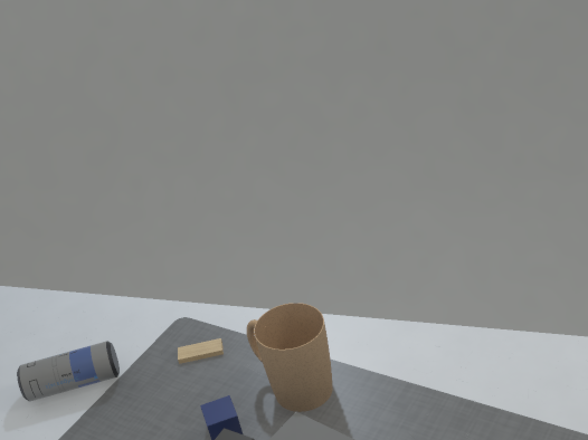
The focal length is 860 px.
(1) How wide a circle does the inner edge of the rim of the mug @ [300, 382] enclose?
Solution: Approximately 0.09 meters
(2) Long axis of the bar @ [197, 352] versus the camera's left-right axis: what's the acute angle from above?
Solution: Approximately 8°
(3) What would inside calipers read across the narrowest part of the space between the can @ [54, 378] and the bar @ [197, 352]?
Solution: Approximately 0.08 meters
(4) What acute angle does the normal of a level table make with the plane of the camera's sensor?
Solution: Approximately 33°
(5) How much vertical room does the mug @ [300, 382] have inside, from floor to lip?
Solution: Approximately 0.11 meters
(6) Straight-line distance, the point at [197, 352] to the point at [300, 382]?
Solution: Approximately 0.21 meters
